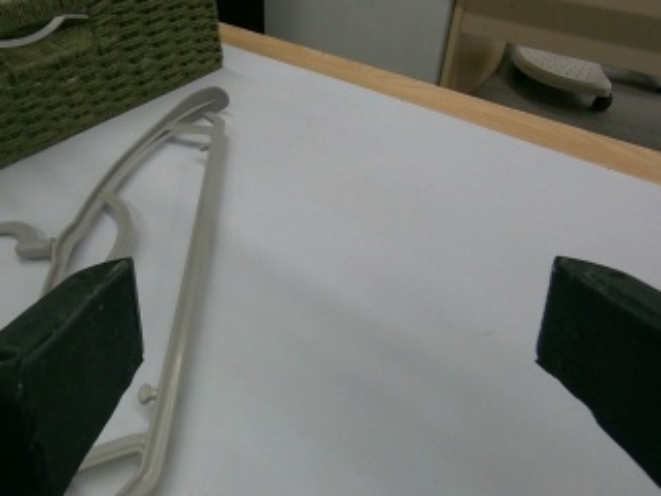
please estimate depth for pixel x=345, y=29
1574 mm
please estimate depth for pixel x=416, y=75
1535 mm
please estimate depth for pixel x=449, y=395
242 mm
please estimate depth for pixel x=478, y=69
1687 mm
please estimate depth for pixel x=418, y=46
1470 mm
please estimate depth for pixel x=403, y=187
369 mm
